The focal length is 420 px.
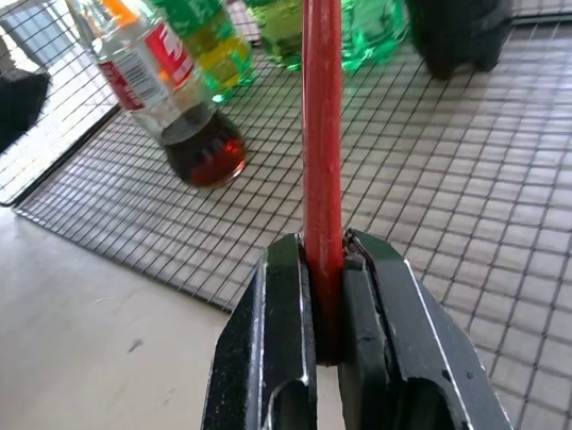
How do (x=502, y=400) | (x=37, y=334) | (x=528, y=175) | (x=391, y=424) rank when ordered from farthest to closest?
(x=37, y=334), (x=528, y=175), (x=502, y=400), (x=391, y=424)

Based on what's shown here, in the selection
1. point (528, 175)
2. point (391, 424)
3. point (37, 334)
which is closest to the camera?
point (391, 424)

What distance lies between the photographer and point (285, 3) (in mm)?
297

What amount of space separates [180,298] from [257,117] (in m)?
0.160

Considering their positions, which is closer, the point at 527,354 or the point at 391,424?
the point at 391,424

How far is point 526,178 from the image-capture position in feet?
0.667

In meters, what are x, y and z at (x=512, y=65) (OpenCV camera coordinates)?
(0.140, -0.092, 0.257)

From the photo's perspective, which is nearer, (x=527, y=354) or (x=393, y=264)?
(x=393, y=264)

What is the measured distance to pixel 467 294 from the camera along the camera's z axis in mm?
178

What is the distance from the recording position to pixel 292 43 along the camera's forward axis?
31.8 centimetres

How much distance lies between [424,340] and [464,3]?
0.718 ft

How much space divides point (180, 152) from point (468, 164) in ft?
0.558

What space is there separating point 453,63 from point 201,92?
0.516 ft

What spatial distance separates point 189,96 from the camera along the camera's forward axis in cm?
25.8

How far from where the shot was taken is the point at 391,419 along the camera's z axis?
2.41 inches

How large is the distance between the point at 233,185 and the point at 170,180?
6.4cm

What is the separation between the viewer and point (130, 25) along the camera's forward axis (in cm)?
23.5

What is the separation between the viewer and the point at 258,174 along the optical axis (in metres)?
0.287

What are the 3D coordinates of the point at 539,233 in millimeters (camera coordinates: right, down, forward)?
(111, 8, 183)

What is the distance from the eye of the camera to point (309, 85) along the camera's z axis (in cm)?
7.9

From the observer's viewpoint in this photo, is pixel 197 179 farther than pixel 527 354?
Yes

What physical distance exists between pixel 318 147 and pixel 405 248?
140 millimetres

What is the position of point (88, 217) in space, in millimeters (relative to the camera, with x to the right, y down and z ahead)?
(-159, 2, 335)
